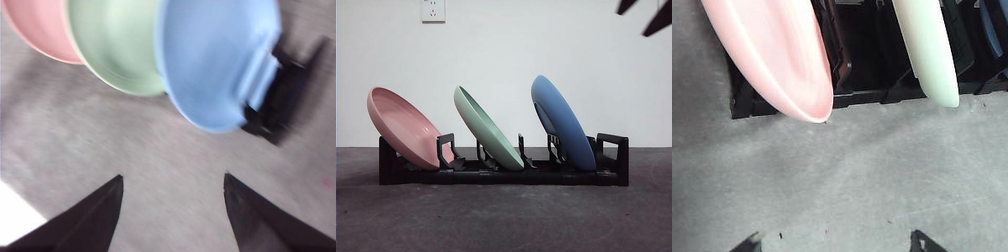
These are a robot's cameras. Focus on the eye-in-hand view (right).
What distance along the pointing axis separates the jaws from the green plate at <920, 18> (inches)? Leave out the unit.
7.5
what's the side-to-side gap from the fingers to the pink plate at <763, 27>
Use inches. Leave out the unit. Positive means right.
-2.4
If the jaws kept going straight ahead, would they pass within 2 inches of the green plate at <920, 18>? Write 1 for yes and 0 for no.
0
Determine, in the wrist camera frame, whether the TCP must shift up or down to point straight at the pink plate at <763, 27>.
up
